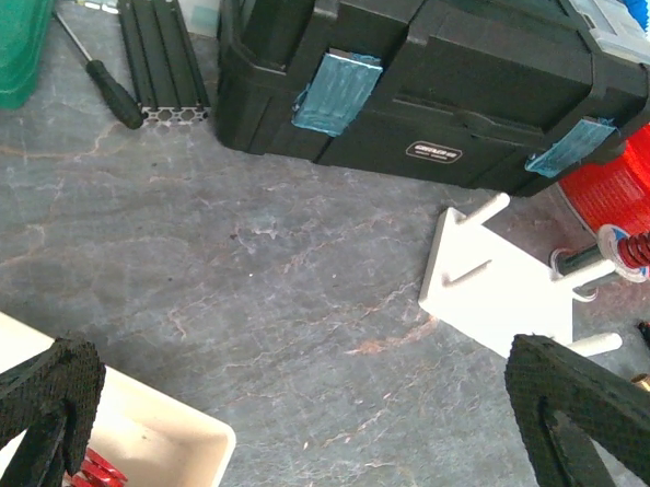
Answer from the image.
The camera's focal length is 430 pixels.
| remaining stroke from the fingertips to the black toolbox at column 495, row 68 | 28.1 centimeters. |
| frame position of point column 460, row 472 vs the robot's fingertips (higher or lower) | Lower. |
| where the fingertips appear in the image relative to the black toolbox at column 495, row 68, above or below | Below. |
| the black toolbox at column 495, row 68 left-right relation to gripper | Right. |
